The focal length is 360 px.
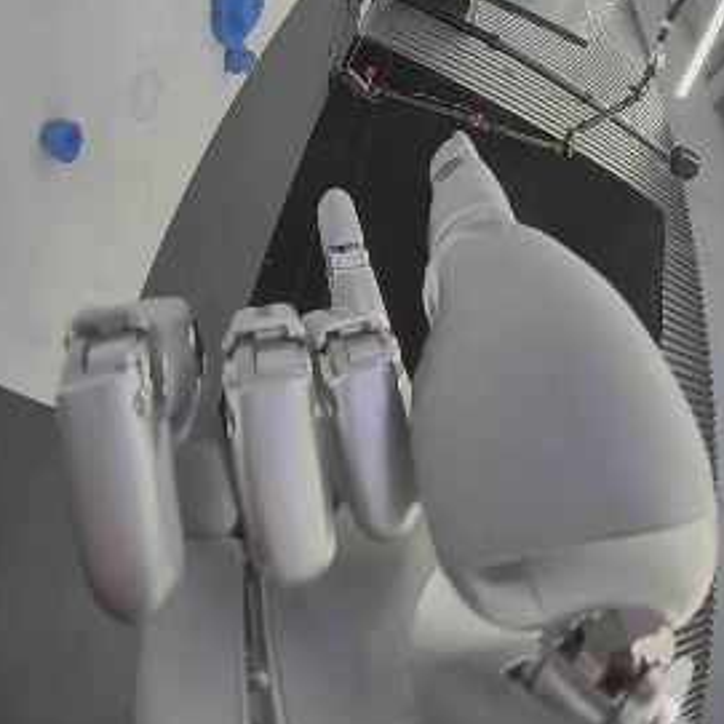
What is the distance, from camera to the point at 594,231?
1.03 metres

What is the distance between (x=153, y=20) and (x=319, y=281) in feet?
2.49

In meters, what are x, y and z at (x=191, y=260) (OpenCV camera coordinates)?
(-0.162, -0.068, 0.316)

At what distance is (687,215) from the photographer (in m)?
1.33

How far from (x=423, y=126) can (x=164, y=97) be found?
92.7 centimetres

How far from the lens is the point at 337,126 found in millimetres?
921

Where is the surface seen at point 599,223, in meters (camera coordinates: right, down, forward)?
(0.838, -0.374, 1.036)

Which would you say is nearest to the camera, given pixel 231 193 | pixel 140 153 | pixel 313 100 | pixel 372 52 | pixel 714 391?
pixel 140 153

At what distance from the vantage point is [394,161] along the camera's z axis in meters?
0.94

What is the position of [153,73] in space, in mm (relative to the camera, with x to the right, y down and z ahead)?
(-130, -123, 167)

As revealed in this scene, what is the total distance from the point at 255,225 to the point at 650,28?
136.33 inches

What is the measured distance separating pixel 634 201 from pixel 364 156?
107.0 centimetres

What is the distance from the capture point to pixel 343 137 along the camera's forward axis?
0.93 m

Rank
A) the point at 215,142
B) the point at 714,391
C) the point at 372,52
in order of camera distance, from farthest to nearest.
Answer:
the point at 714,391
the point at 372,52
the point at 215,142

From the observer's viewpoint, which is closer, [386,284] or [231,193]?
[231,193]

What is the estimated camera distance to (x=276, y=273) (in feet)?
2.96

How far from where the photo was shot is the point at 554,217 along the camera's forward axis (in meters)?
1.01

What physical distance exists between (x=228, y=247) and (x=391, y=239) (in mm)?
598

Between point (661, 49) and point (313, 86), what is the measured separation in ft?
2.47

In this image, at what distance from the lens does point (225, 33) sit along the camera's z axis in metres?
0.20

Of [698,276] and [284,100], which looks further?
[698,276]

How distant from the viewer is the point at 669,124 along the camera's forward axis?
4.951 ft

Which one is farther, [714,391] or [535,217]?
[714,391]
